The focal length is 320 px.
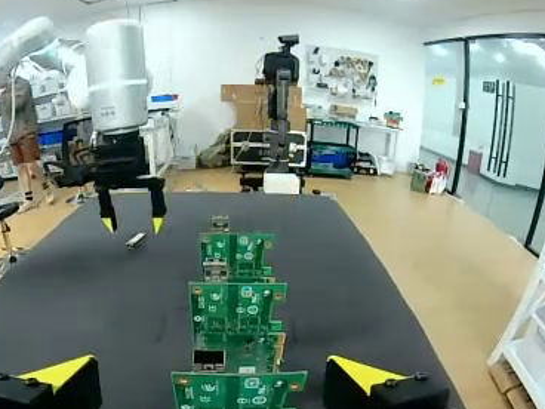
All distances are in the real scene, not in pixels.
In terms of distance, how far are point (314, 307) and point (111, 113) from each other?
0.415 m

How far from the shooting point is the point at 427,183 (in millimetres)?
3796

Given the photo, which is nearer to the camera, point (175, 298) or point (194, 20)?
point (175, 298)

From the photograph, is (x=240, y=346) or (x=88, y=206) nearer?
(x=240, y=346)

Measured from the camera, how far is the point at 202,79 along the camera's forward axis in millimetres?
3911

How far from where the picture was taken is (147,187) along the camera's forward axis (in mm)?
503

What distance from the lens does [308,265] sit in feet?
1.674

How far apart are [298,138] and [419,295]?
238.9 centimetres

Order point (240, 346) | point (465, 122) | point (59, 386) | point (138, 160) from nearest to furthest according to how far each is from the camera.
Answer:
point (59, 386) → point (240, 346) → point (138, 160) → point (465, 122)

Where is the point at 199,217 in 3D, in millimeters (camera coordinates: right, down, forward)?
(-160, 26, 673)

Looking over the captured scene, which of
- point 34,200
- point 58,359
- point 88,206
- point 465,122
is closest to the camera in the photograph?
point 58,359

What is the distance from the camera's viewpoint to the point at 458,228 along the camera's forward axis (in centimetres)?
273.9

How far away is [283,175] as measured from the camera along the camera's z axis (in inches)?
101.24

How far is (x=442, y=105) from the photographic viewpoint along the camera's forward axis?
4.015 m

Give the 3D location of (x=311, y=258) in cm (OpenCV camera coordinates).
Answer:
(6.8, 9.1, 53.1)

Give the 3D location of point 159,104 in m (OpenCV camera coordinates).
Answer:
(-1.354, -1.290, 3.593)

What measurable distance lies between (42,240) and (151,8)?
4.272m

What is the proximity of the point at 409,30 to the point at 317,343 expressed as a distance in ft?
16.614

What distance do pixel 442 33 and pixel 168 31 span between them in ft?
12.788

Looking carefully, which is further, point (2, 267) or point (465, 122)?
point (465, 122)

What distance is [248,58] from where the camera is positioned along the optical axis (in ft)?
12.785

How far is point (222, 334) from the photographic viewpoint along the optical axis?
21.7 cm

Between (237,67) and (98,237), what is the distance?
3.866m
